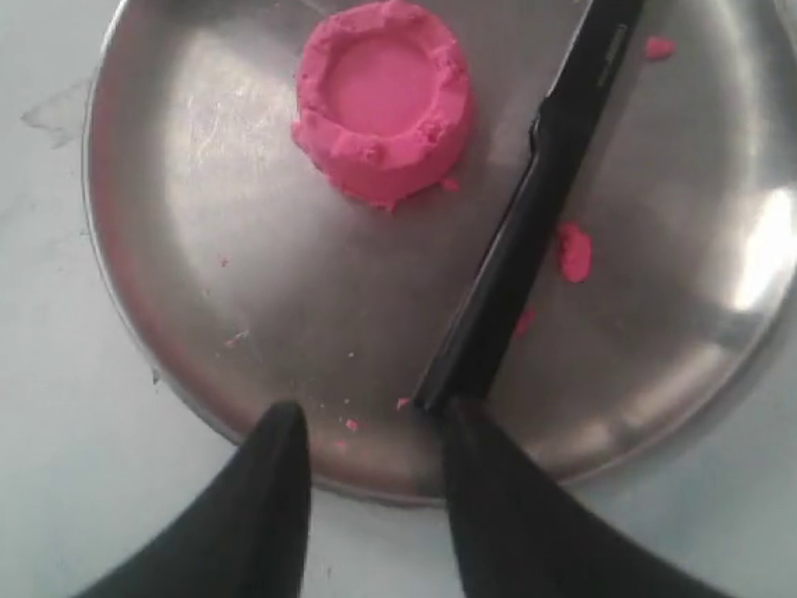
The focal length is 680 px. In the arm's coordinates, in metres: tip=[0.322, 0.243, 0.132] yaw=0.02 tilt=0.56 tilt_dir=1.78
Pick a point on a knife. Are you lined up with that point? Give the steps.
Knife: pixel (466, 363)
Spot straight below the gripper: (392, 458)
Gap right in the picture ≈ 0.025 m
Gap up in the picture ≈ 0.033 m
Picture right, in the arm's axes = (cos(yaw), sin(yaw)) = (cos(0.02), sin(0.02)) = (1.000, 0.020)
Picture up, in the arm's axes = (-sin(yaw), cos(yaw)) = (-0.020, 1.000)
Move = gap right × picture right + gap up × picture up = 0.025 × (1.000, 0.020) + 0.033 × (-0.020, 1.000) = (0.024, 0.034) m
Goal = tip + move = (0.322, 0.243) + (0.024, 0.034) = (0.346, 0.277) m
Distance to move = √(0.024² + 0.034²) = 0.042 m
Lined up (within 0.02 m)? 0.042 ≥ 0.02, so no
